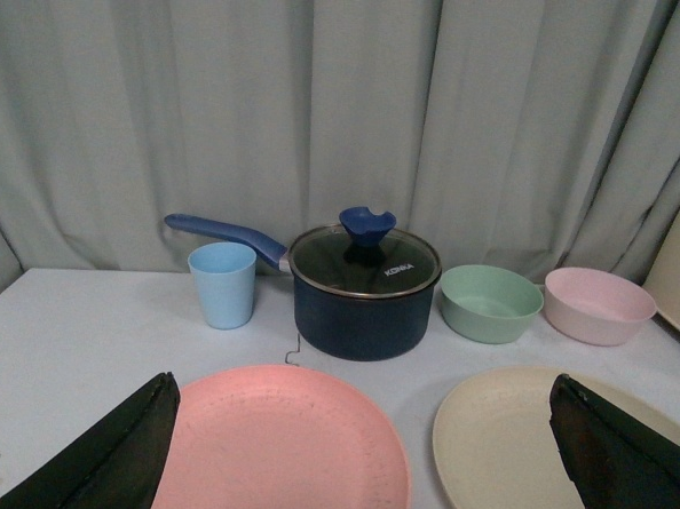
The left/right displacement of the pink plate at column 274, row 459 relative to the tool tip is 42 millimetres to the left.
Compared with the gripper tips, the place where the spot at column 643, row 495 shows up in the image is lower.
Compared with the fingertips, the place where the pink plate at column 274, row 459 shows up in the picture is lower.
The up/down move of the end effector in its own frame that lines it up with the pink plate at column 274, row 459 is 253 millimetres down.
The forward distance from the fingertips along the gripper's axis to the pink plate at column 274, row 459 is 181 millimetres.
